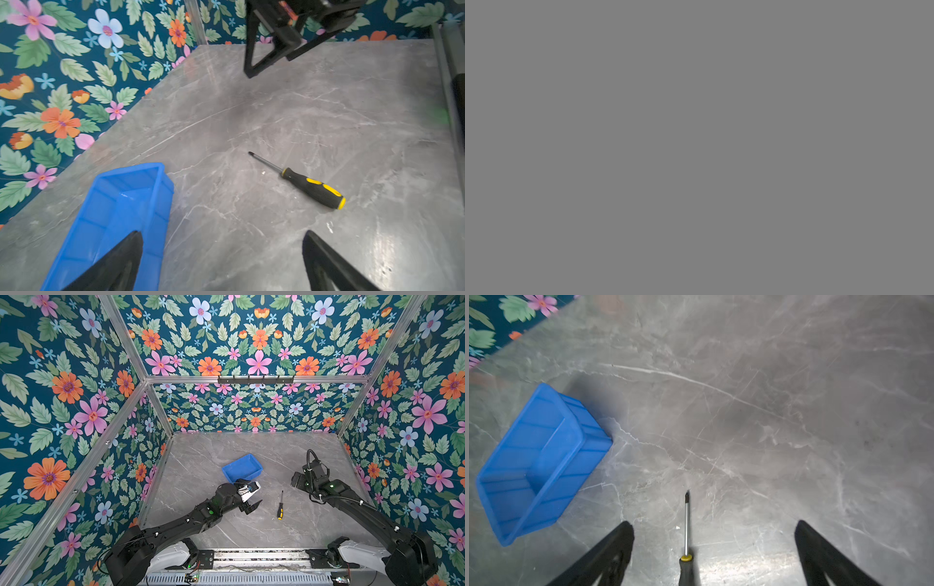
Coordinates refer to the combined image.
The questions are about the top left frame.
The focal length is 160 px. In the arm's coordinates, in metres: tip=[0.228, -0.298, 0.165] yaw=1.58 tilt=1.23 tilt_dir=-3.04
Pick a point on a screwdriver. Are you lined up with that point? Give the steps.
Screwdriver: at (309, 186)
Where the gripper would land if it went straight down: (254, 276)
Error right in the image ≈ 0.096 m
Error up in the image ≈ 0.093 m
Image right, in the arm's axes = (cos(yaw), sin(yaw)) = (cos(1.58), sin(1.58)) = (-0.009, 1.000)
Image up, in the arm's axes = (-sin(yaw), cos(yaw)) = (-1.000, -0.009)
Move = error right × image right + error up × image up = 0.096 × (-0.009, 1.000) + 0.093 × (-1.000, -0.009) = (-0.094, 0.095) m
Goal = tip + move = (0.228, -0.298) + (-0.094, 0.095) = (0.134, -0.203) m
Distance to move = √((-0.094)² + 0.095²) = 0.134 m
Lined up (within 0.02 m)? 0.134 ≥ 0.02, so no
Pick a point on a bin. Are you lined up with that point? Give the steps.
Bin: at (120, 209)
Where the gripper would land if it went straight down: (254, 276)
Error right in the image ≈ -0.236 m
Error up in the image ≈ 0.104 m
Image right, in the arm's axes = (cos(yaw), sin(yaw)) = (cos(1.58), sin(1.58)) = (-0.009, 1.000)
Image up, in the arm's axes = (-sin(yaw), cos(yaw)) = (-1.000, -0.009)
Move = error right × image right + error up × image up = -0.236 × (-0.009, 1.000) + 0.104 × (-1.000, -0.009) = (-0.102, -0.237) m
Goal = tip + move = (0.228, -0.298) + (-0.102, -0.237) = (0.126, -0.535) m
Distance to move = √((-0.102)² + (-0.237)²) = 0.258 m
Lined up (within 0.02 m)? 0.258 ≥ 0.02, so no
